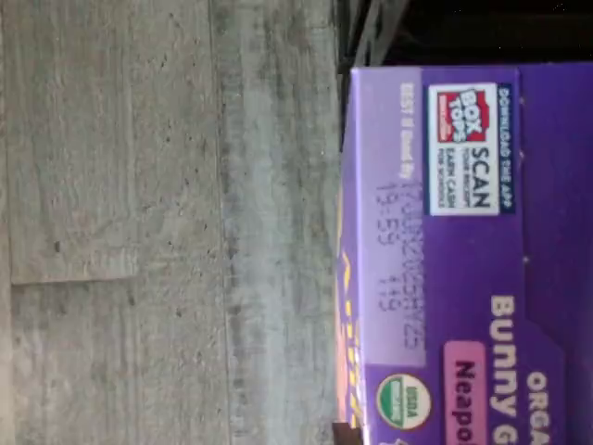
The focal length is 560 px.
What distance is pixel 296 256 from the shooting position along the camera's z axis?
1.255ft

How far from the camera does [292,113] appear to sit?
386mm

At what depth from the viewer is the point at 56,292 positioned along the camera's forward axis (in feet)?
1.235

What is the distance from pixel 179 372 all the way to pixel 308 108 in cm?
20.0

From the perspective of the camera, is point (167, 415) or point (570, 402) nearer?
point (570, 402)

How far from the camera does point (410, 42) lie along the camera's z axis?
273 mm

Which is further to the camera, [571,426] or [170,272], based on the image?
[170,272]

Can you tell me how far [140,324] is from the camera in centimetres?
37.7

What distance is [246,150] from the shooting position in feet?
1.260

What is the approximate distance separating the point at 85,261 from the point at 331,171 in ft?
0.581

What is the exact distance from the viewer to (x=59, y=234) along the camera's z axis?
0.378 m

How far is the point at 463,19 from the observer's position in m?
0.255

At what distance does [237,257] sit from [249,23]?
16.1 centimetres

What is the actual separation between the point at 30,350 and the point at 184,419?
0.369 ft

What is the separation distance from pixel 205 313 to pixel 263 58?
17.9cm

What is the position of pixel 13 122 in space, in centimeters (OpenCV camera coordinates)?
(-19.7, -7.4, 38.1)

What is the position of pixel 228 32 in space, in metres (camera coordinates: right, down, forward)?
(-0.052, -0.137, 0.387)

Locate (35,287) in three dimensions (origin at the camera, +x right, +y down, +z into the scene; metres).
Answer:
(-0.180, 0.037, 0.376)

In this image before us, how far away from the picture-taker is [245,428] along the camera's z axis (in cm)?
37.6

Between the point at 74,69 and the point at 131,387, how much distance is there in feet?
0.717

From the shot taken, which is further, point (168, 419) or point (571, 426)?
point (168, 419)
